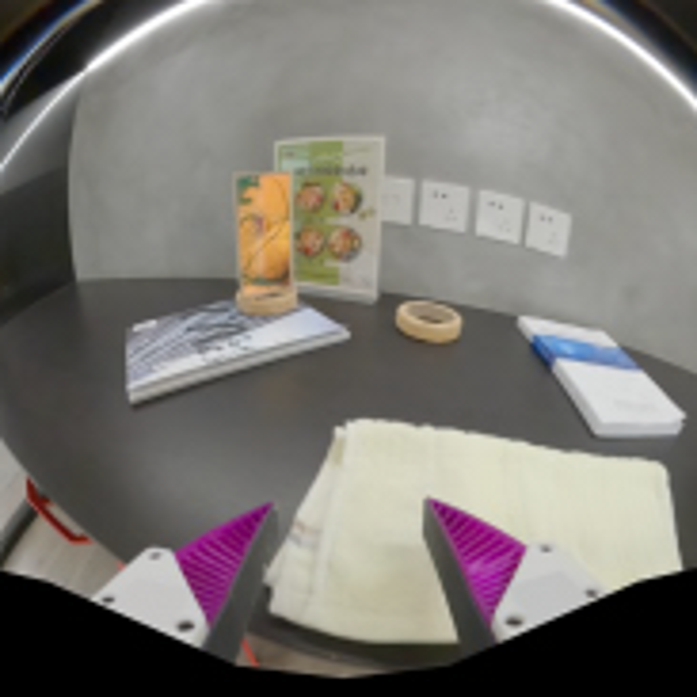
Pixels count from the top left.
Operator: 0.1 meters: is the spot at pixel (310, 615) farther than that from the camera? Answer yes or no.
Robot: yes
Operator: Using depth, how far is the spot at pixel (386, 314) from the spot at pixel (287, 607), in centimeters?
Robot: roughly 48 centimeters
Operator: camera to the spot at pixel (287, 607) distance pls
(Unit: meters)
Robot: roughly 0.14 meters
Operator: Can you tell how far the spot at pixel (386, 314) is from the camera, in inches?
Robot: roughly 22 inches
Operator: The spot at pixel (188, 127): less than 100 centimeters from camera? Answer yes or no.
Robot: yes
